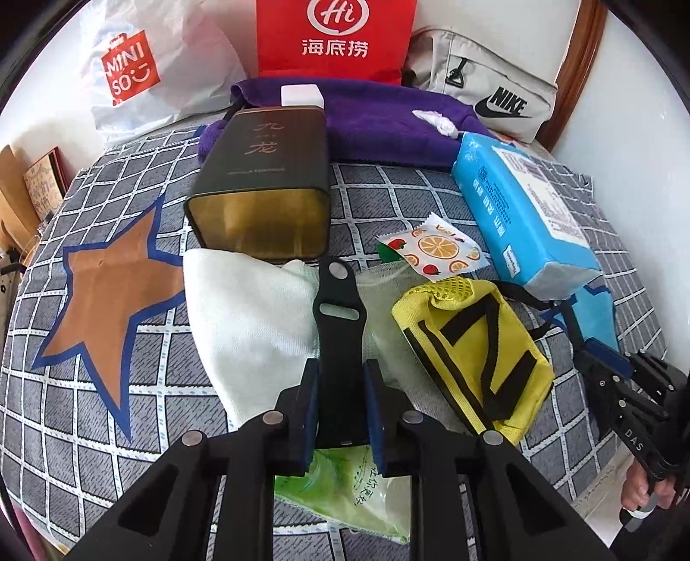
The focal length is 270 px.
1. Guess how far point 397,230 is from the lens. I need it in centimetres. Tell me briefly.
I'd estimate 18.8 cm.
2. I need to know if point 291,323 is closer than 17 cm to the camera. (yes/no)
yes
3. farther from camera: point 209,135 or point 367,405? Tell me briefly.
That would be point 209,135.
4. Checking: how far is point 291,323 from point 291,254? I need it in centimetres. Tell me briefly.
That's roughly 6.8 cm.
